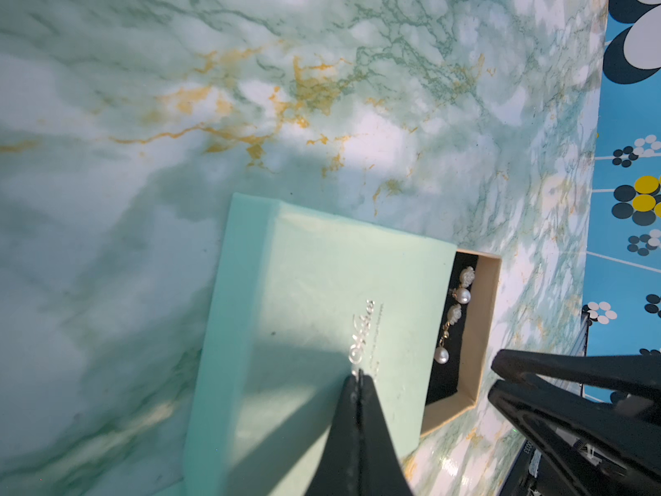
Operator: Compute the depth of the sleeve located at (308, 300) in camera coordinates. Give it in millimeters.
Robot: 83mm or so.
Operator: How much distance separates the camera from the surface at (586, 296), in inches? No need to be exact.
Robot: The depth is 21in.
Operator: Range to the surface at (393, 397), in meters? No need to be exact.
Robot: Looks like 0.12m.
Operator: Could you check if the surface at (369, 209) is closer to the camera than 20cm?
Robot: yes
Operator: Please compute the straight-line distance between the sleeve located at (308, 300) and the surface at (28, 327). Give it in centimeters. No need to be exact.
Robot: Estimated: 7cm.
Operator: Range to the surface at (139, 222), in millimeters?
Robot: Somewhere near 85mm.
